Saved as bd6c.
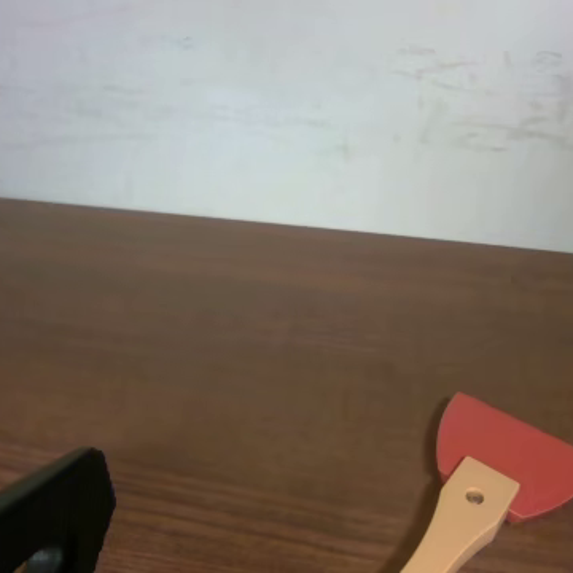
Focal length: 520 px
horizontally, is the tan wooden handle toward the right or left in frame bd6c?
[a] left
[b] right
b
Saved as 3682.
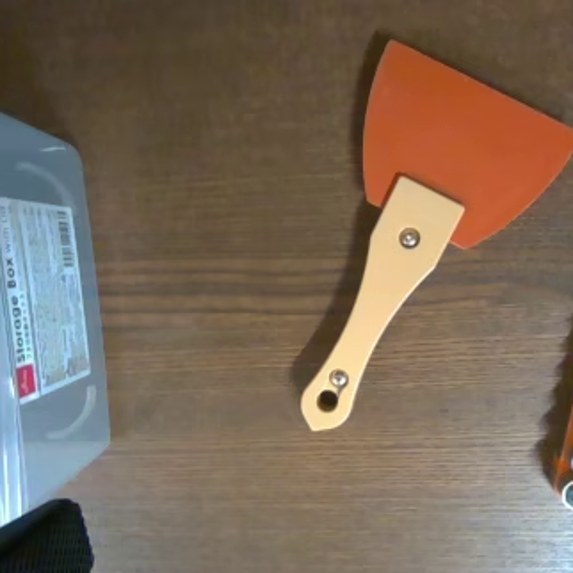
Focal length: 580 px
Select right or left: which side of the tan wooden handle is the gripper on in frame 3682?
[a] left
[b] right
a
